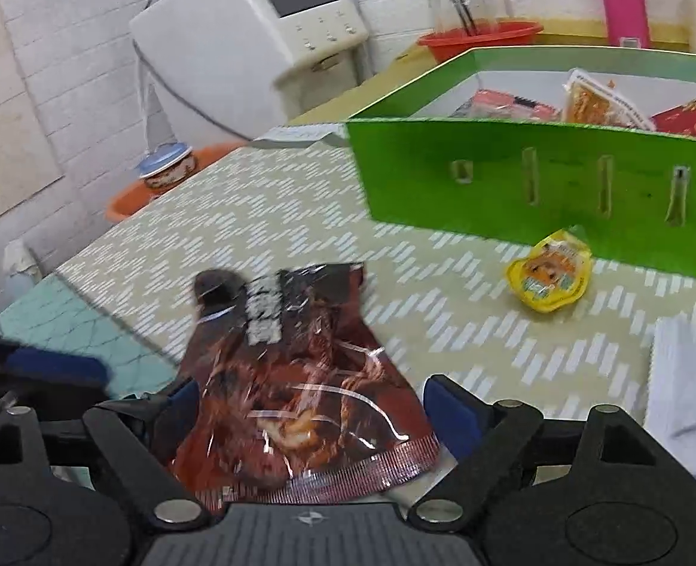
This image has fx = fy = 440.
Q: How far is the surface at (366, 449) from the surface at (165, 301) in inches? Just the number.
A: 7.8
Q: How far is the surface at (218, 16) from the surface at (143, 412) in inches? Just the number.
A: 29.7
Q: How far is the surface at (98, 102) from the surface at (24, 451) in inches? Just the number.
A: 42.0
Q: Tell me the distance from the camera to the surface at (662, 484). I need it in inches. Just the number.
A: 2.2
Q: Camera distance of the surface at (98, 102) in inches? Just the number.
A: 34.2
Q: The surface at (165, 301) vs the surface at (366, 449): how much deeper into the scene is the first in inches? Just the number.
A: 5.8
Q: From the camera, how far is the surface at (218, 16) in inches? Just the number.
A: 25.3
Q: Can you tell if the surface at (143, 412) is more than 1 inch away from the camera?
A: Yes
